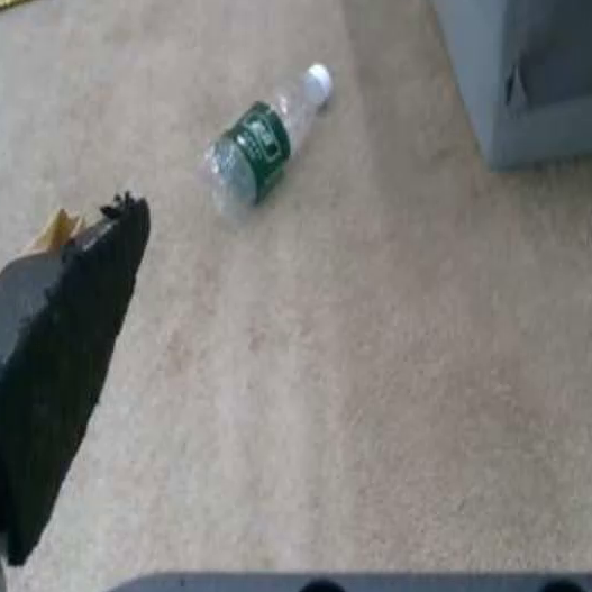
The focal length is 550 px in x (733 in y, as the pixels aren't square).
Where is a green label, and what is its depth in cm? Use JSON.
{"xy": [260, 135], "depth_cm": 55.1}
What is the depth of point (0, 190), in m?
0.641
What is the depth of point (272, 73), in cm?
69.3
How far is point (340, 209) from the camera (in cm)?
56.6
